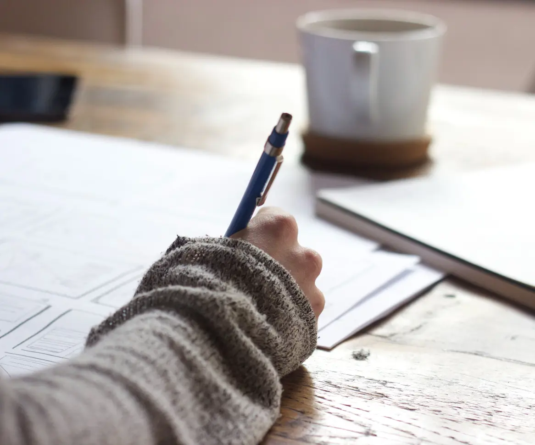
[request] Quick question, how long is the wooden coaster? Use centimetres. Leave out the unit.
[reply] 8.2
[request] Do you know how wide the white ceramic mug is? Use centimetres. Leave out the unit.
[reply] 8.2
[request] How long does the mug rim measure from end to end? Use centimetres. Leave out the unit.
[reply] 10.1
